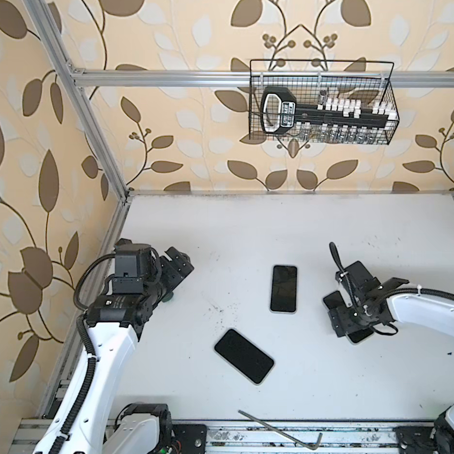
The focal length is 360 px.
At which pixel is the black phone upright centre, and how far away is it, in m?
(283, 287), 0.987 m
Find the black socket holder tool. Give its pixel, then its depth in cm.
(335, 120), 84.6 cm
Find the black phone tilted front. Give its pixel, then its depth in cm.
(247, 357), 86.9 cm
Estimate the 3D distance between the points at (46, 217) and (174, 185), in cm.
44.4
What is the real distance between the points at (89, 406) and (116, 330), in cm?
10.6
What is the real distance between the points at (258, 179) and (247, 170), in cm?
6.1
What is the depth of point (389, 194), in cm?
124.2
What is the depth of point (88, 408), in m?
0.433
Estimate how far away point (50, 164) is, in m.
0.891
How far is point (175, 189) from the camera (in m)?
1.252
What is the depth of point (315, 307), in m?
0.947
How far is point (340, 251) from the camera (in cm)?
84.0
